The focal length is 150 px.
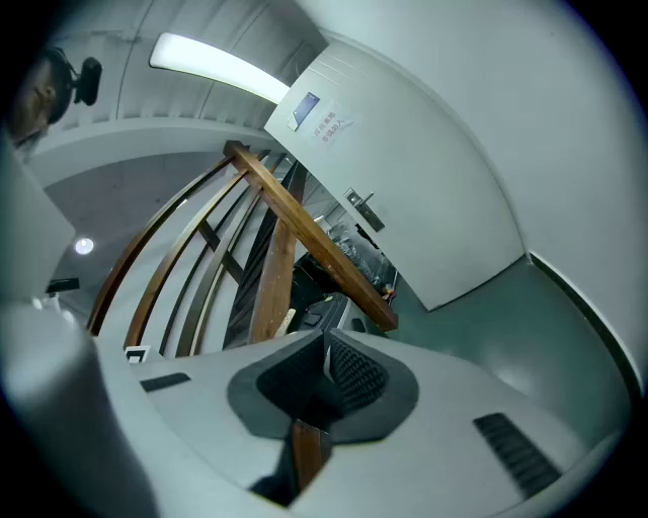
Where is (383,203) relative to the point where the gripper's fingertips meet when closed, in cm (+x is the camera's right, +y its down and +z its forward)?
(38.1, -39.8, 80.4)

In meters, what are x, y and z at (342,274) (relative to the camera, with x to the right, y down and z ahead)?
(0.147, 0.137, 1.228)

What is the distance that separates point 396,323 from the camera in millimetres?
1280

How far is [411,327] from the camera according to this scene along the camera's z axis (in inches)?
45.04

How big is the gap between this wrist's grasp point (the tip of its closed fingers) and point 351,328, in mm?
840

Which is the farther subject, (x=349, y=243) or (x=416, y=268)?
(x=349, y=243)

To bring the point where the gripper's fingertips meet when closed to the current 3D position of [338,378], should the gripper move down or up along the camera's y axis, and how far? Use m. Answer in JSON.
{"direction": "down", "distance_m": 0.030}

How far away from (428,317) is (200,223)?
1.721 meters

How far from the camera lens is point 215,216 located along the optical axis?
7.322 ft

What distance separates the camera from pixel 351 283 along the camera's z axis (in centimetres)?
123.1

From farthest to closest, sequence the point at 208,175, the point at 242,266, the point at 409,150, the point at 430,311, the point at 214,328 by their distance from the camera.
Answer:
1. the point at 242,266
2. the point at 214,328
3. the point at 430,311
4. the point at 208,175
5. the point at 409,150

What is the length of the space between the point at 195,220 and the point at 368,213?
102.7cm

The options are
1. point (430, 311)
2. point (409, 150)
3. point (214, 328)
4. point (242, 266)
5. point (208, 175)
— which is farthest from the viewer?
point (242, 266)

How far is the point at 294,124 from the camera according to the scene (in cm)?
87.4

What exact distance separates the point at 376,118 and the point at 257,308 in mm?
1277

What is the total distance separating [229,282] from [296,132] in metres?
2.004

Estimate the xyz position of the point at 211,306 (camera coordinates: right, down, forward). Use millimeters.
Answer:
(-1438, 612, 1628)

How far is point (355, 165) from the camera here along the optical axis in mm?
868

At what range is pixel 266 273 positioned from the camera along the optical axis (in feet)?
2.954

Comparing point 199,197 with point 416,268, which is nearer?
point 416,268

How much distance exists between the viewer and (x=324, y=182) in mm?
994

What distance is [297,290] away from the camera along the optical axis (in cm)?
151.8

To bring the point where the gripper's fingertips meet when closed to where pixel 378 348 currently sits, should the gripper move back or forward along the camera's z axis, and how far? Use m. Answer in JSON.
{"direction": "back", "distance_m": 0.032}

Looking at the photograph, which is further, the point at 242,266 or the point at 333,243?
the point at 242,266

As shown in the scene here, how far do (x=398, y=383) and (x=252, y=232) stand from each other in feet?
9.771

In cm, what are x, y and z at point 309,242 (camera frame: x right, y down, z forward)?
(-12.4, -12.5, 121.9)

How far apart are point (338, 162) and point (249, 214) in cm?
246.8
